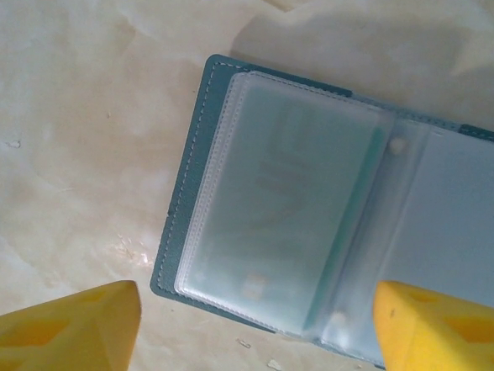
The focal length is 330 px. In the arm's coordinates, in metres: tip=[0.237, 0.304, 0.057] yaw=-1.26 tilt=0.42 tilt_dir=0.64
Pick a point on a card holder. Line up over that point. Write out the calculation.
Card holder: pixel (323, 219)
Going straight down, the gripper lands at: (270, 256)
Error right in the picture ~ 0.021 m
Error up in the picture ~ 0.015 m
Picture right, in the arm's axes = (cos(yaw), sin(yaw)) = (cos(-1.26), sin(-1.26)) = (0.306, -0.952)
Picture up, in the arm's axes = (-sin(yaw), cos(yaw)) = (0.952, 0.306)
Move = error right * picture right + error up * picture up = 0.021 * (0.306, -0.952) + 0.015 * (0.952, 0.306) = (0.021, -0.015) m
Target = tip + move = (0.237, 0.304) + (0.021, -0.015) = (0.258, 0.289) m
Length of the move = sqrt(0.021**2 + (-0.015)**2) = 0.026 m
Lined up before moving (within 0.02 m)? 0.026 >= 0.02, so no
